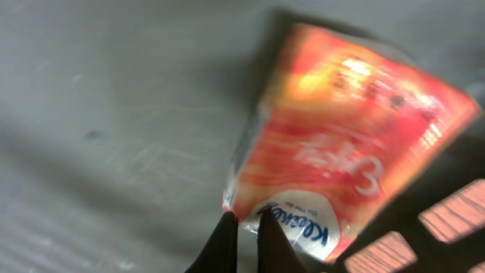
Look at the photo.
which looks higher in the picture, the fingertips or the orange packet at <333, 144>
The orange packet at <333, 144>
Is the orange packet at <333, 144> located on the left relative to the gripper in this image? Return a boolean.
False
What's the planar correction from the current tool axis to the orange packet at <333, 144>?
Right 36 mm / up 28 mm
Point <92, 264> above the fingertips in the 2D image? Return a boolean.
False
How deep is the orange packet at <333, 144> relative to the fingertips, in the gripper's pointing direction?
About 14 mm
